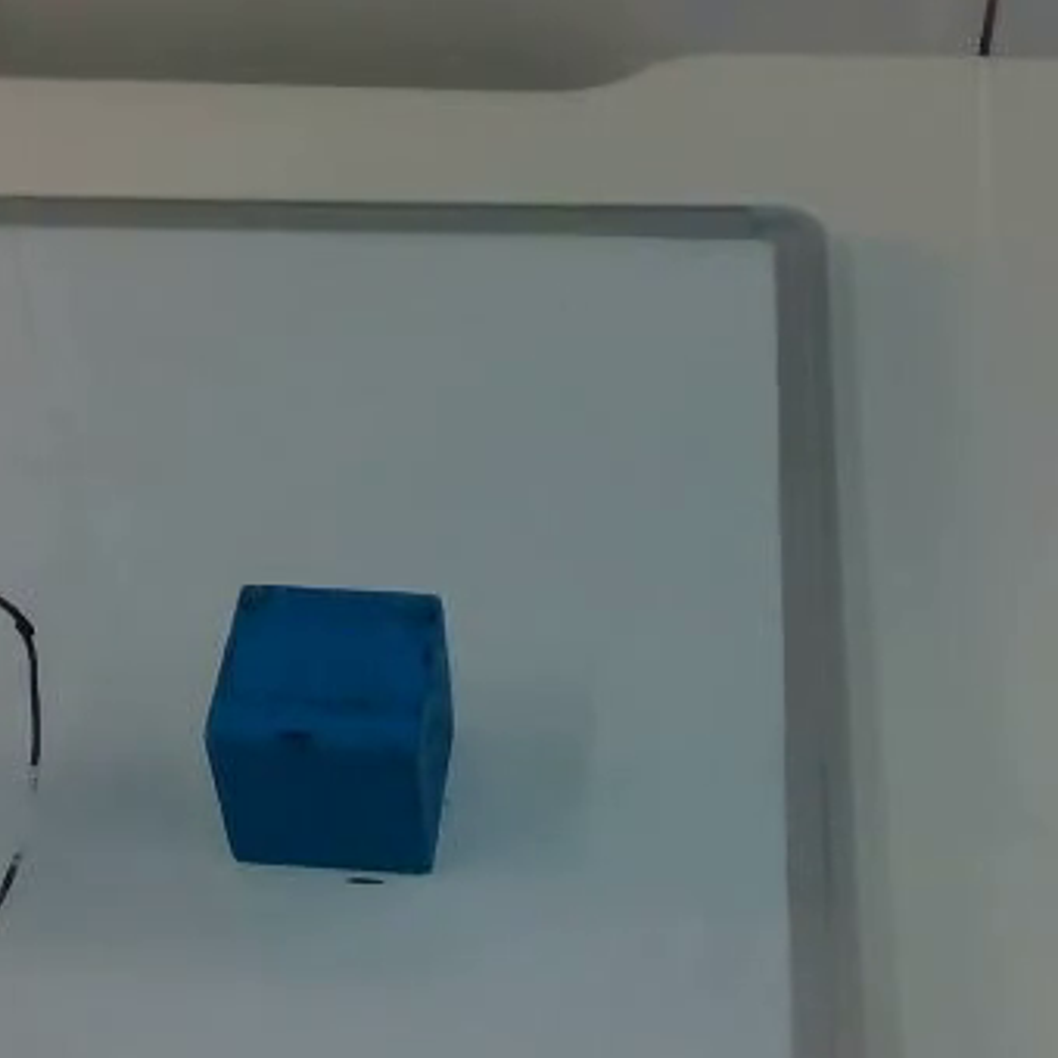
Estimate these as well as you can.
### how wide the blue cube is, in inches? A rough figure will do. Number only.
2

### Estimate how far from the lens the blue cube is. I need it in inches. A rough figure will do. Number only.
17

